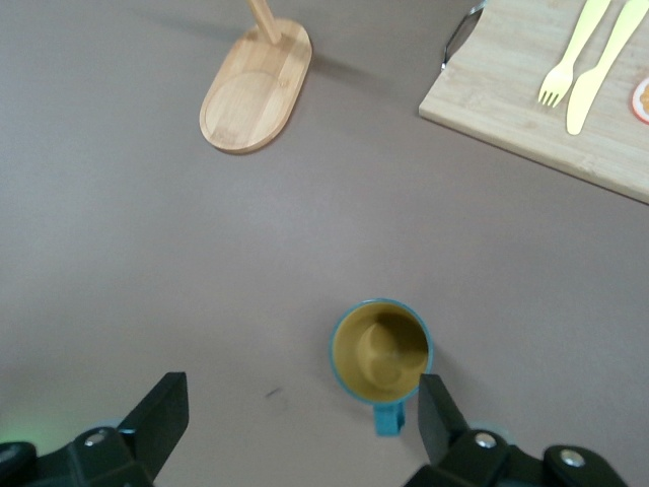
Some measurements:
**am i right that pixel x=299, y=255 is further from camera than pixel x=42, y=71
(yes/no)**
no

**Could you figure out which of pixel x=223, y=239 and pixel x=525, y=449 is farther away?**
Comparing how far pixel x=223, y=239 and pixel x=525, y=449 are from the camera, the farther is pixel x=223, y=239.

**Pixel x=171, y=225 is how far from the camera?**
In this image, the depth of pixel x=171, y=225 is roughly 528 millimetres.

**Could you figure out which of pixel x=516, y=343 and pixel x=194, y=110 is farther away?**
Out of pixel x=516, y=343 and pixel x=194, y=110, the one further from the camera is pixel x=194, y=110.

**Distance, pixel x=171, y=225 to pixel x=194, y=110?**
Straight-line distance, pixel x=171, y=225 to pixel x=194, y=110: 183 millimetres.

